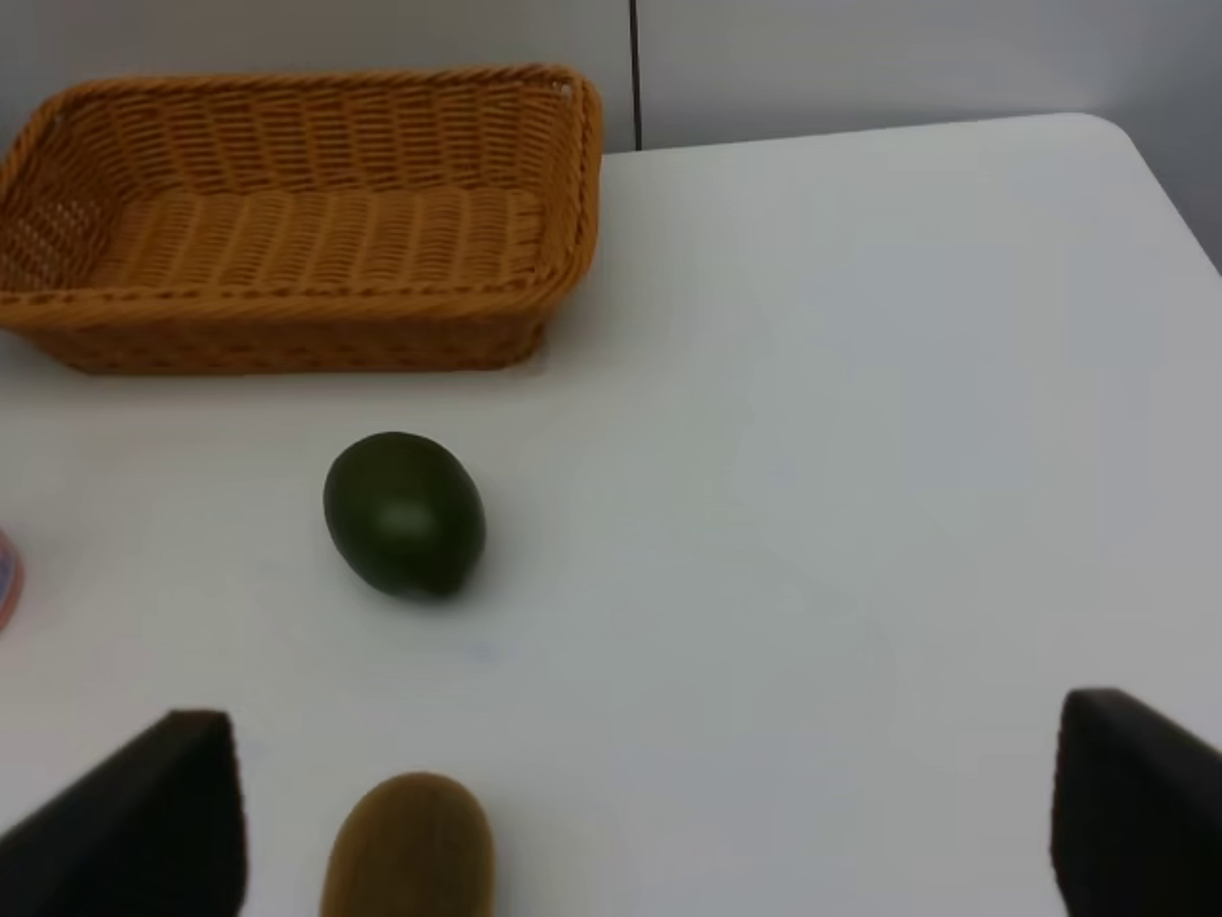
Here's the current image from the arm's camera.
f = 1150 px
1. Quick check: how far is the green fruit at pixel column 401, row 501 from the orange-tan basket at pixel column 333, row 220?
281 mm
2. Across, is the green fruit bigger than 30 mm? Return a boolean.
true
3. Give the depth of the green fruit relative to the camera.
431 mm
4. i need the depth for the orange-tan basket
654 mm
